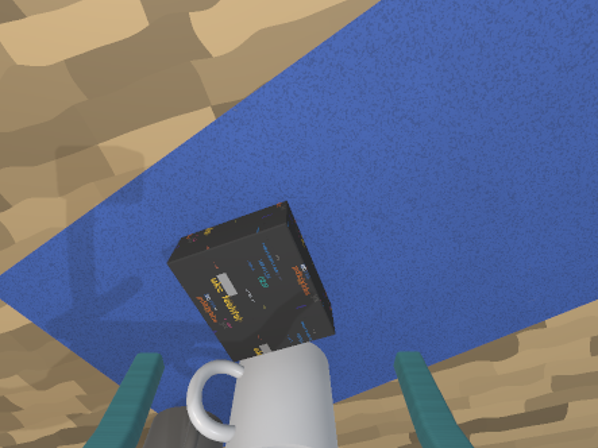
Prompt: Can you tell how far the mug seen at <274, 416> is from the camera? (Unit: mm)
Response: 211 mm

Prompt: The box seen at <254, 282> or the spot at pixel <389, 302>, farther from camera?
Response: the spot at pixel <389, 302>

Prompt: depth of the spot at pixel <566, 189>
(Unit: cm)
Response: 21.4 cm

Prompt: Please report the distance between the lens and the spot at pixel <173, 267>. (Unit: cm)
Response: 19.8 cm

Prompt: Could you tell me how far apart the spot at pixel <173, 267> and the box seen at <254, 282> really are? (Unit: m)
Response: 0.049 m

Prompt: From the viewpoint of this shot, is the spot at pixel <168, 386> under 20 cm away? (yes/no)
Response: no

